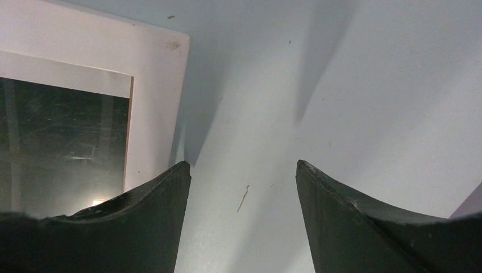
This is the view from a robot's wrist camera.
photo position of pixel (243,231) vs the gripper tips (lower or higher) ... lower
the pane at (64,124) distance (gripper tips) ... 9.6 cm
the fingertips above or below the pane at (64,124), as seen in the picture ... below
